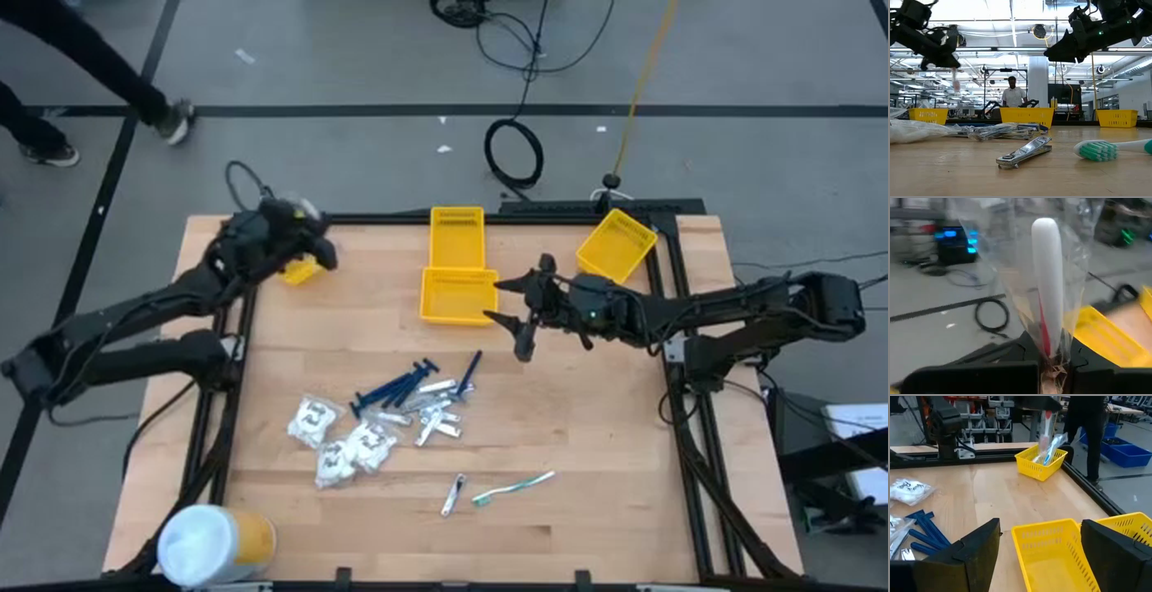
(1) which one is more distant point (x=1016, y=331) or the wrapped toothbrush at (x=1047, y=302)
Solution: point (x=1016, y=331)
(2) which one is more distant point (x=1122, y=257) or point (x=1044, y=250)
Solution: point (x=1122, y=257)
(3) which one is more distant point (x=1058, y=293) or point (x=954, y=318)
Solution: point (x=954, y=318)
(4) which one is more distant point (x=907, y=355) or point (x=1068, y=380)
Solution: point (x=907, y=355)
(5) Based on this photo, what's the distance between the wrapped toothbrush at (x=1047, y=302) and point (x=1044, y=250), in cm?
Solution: 2.0 cm
